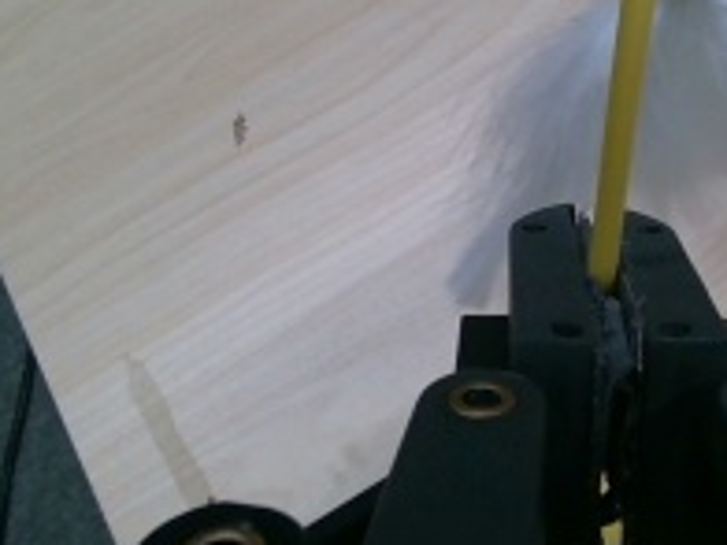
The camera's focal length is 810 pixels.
Based on this photo, what's the distance between the spot at (695, 98) and point (146, 391)? Give it in cm.
24.1cm.
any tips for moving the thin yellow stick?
Keep a steady, moderate grip and move it slowly so it doesn't twist or slip.
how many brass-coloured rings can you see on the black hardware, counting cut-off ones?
There are two, one of them partly cut off at the bottom edge.
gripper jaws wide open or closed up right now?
closed up
Which of point (194, 176) and the spot at (695, 98) is the camera farther from?
Point (194, 176).
